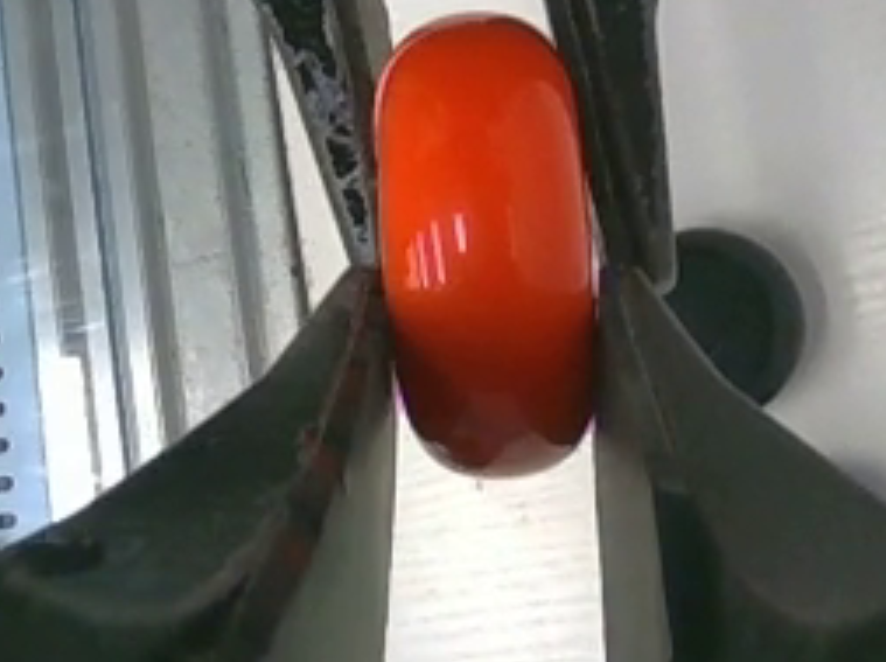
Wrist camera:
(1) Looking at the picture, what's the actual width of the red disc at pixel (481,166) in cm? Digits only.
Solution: 2.0
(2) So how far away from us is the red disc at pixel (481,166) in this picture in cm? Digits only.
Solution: 13.0
